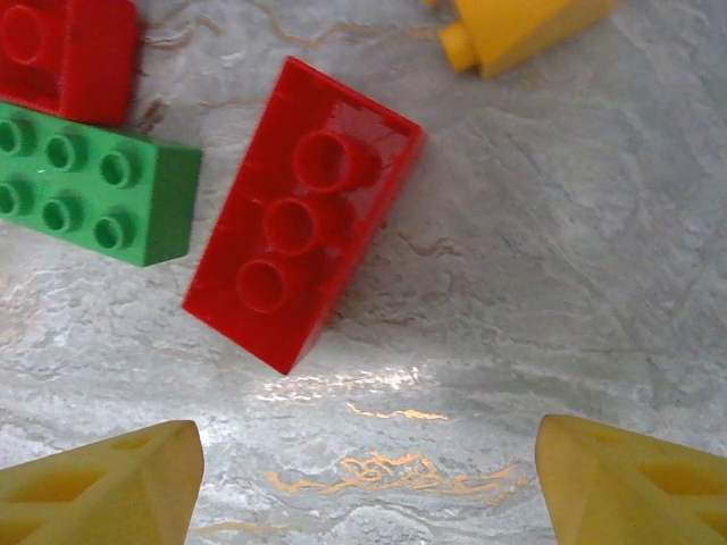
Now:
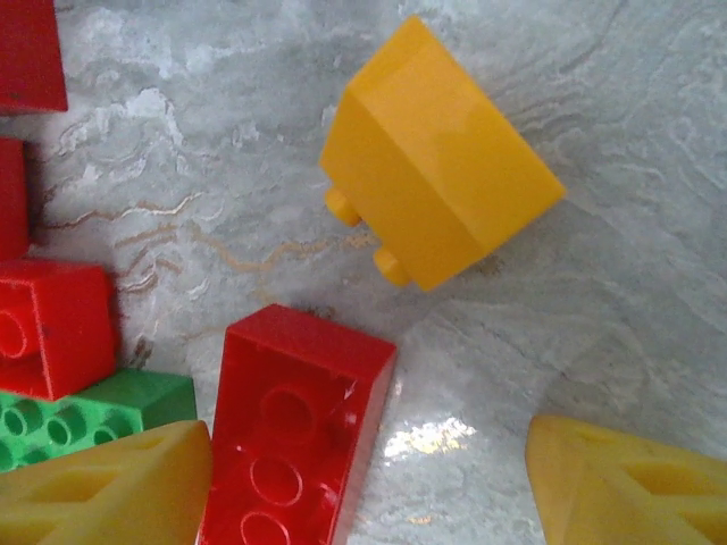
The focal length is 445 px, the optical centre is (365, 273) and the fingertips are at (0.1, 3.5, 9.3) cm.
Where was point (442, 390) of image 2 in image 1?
[454, 194]
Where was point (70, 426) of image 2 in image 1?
[75, 149]
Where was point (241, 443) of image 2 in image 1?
[259, 196]
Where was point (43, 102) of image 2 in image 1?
out of view
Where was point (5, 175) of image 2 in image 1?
out of view
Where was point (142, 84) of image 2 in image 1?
out of view
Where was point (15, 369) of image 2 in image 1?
[18, 81]
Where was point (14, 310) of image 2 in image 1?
[37, 8]
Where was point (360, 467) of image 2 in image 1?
[366, 242]
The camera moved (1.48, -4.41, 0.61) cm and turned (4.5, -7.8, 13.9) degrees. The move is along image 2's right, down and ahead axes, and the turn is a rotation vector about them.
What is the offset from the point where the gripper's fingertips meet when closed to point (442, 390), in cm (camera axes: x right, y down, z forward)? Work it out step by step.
Match in image 1: (454, 194)
Lens distortion: small
Without the rotation = (454, 194) rotated by (-4.5, 7.8, -13.9) degrees = (499, 200)
Disparity in y = 200 - 390 = -190 px
Pixels from centre = 200 - 273 = -73 px
Depth = (focal length · move down - pixels from centre · move ahead) / disparity = (445 · (-4.41) - (-73) · 0.61) / (-190) = (-1962.45 - (-44.53)) / (-190) = -1917.92 / (-190) = 10.1 cm
Right of the camera = (x - centre x) · depth / focal length = (442 - 365) · 10.1 / 445 = 1.7 cm
Down from the camera = (y - centre y) · depth / focal length = (390 - 273) · 10.1 / 445 = 2.7 cm
From the fingertips = (right, down, depth) - fingertips = (1.7, 2.7, 10.1) - (0.1, 3.5, 9.3) = (1.6, -0.8, 0.8) cm
Between the fingers? maybe
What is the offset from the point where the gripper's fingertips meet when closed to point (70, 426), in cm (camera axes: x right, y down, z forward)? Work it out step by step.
Match in image 1: (75, 149)
Lens distortion: small
Without the rotation = (75, 149) rotated by (-4.5, 7.8, -13.9) degrees = (142, 253)
Disparity in y = 253 - 426 = -173 px
Pixels from centre = 253 - 273 = -20 px
Depth = (focal length · move down - pixels from centre · move ahead) / disparity = (445 · (-4.41) - (-20) · 0.61) / (-173) = (-1962.45 - (-12.2)) / (-173) = -1950.25 / (-173) = 11.3 cm
Right of the camera ≈ -7.6 cm
Down from the camera ≈ 4.0 cm
From the fingertips = (right, down, depth) - fingertips = (-7.6, 4.0, 11.3) - (0.1, 3.5, 9.3) = (-7.7, 0.5, 2.0) cm
Between the fingers? no
